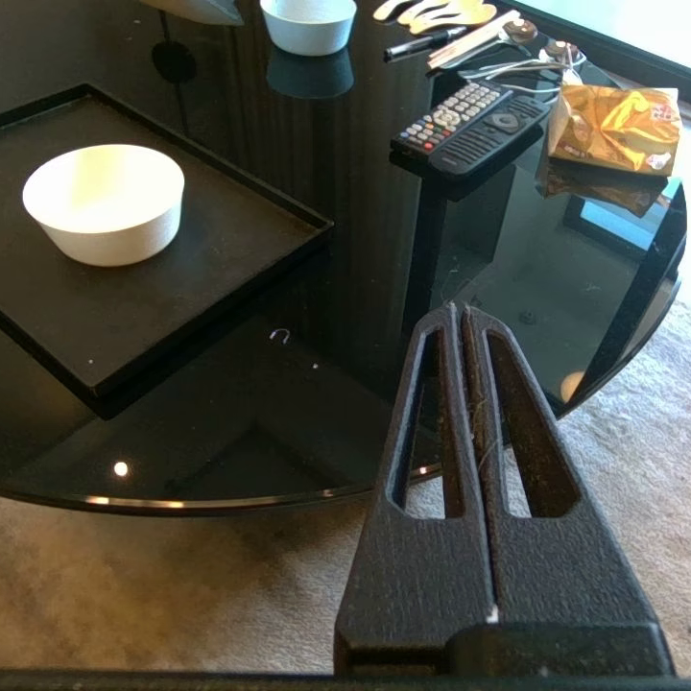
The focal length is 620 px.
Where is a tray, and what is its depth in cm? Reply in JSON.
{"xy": [35, 307], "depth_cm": 47.6}
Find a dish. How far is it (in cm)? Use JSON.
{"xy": [105, 202], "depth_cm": 55.4}
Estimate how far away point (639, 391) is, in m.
1.07
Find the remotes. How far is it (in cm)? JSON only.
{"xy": [473, 124], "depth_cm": 69.4}
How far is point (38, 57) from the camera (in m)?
0.73
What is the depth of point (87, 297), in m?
0.49
